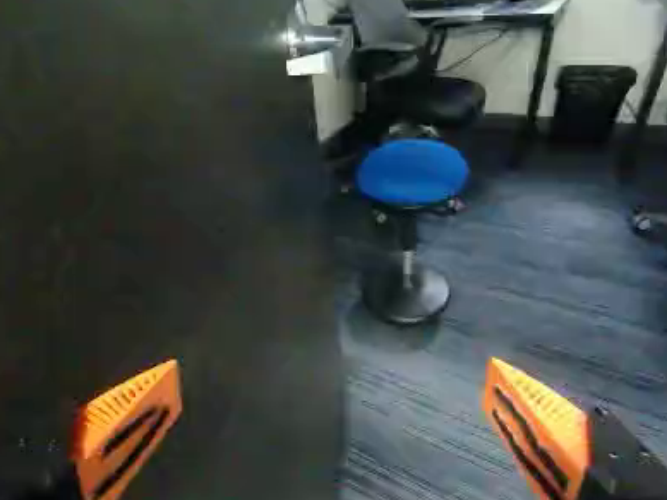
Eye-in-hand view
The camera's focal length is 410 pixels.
> farther from camera: the black bin at (594, 103) or the blue stool at (410, 170)?
the black bin
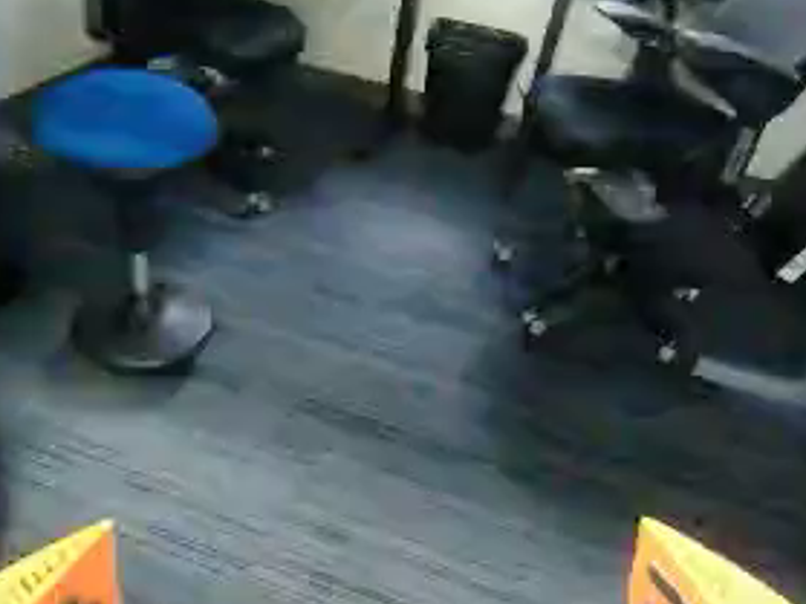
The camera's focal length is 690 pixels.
> farther from camera: the blue-topped stool at (122, 119) or the black bin at (475, 85)?
the black bin
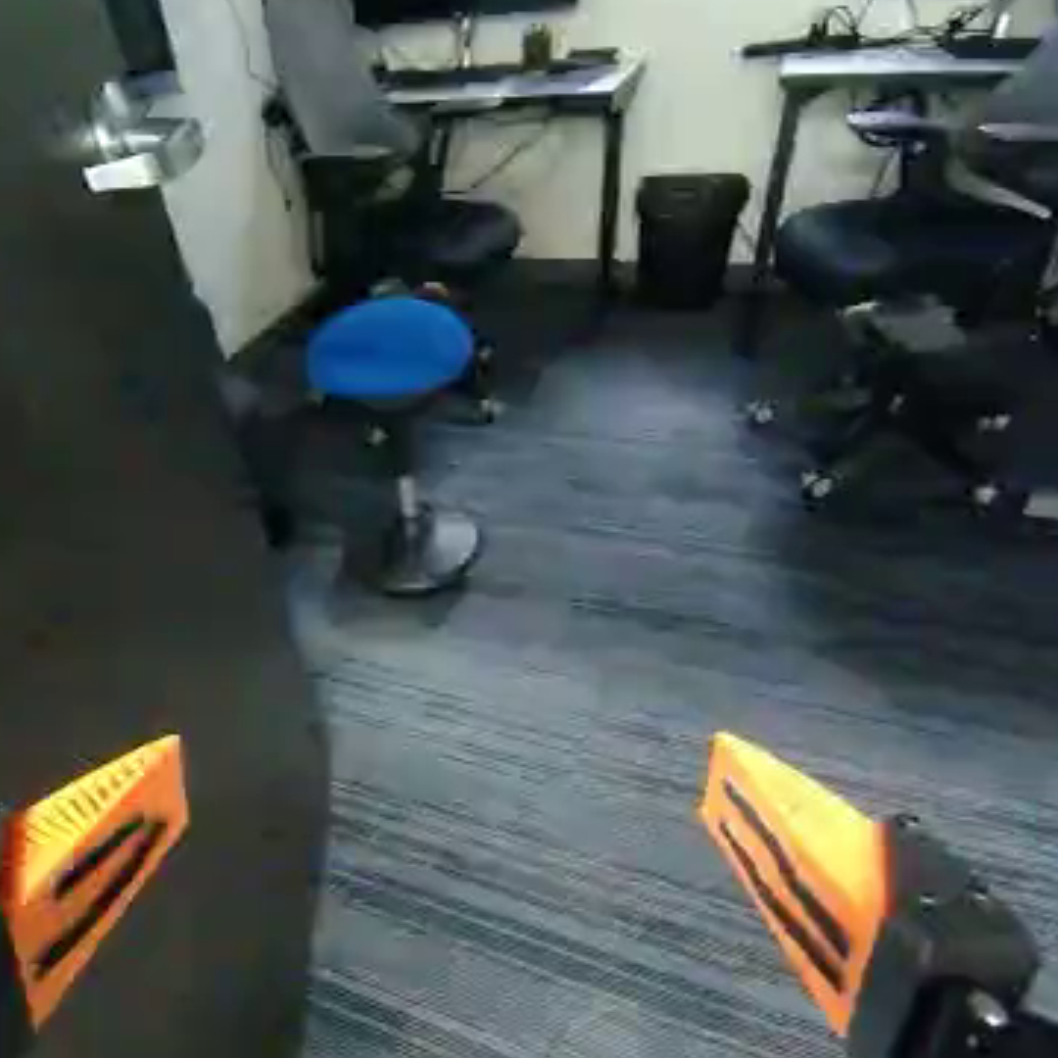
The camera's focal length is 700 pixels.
> farther from camera: the bin at (692, 233) or the blue stool at (389, 354)?
the bin
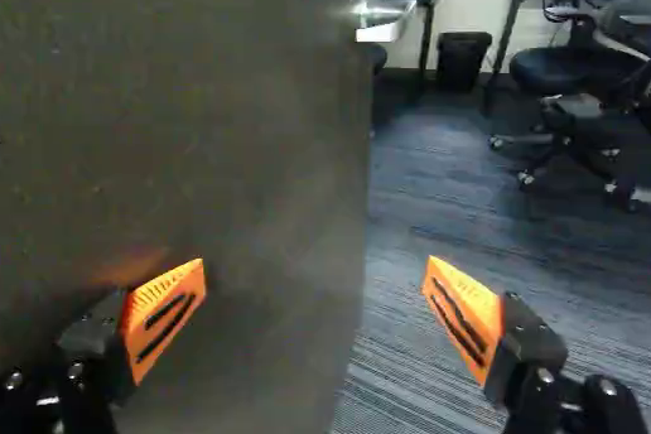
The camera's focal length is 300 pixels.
> farther from camera: the bin at (463, 57) or the office chair at (560, 71)?
the bin
